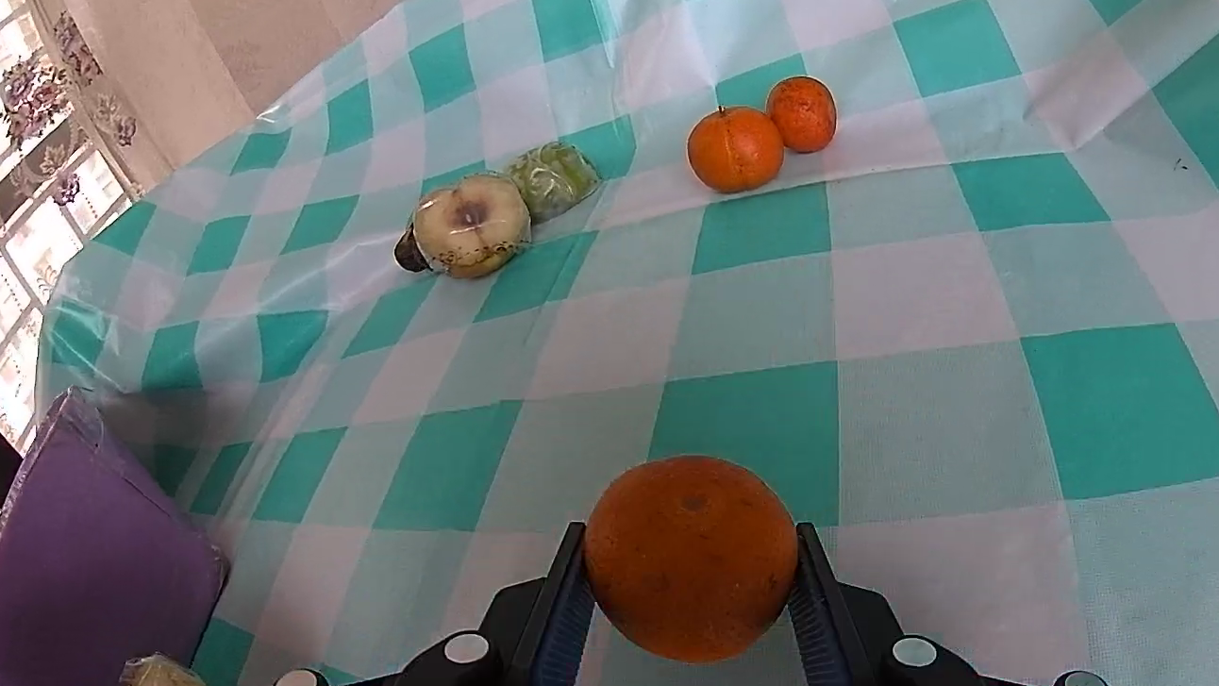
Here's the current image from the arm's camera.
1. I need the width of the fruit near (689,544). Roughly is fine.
4 cm
